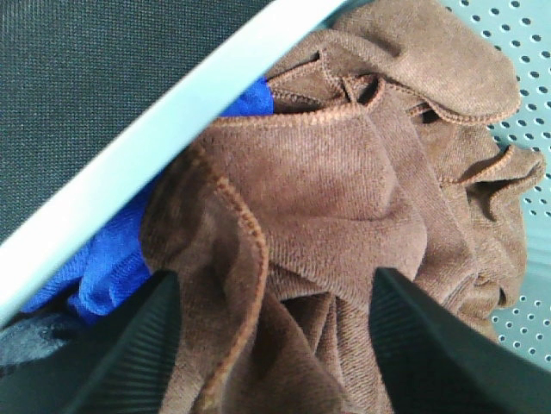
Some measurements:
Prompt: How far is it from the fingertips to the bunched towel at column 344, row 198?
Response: 6.5 centimetres

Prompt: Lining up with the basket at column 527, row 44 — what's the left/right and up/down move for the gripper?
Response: 12.4 centimetres to the right / 6.4 centimetres up

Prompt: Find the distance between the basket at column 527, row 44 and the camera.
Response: 20.7 centimetres

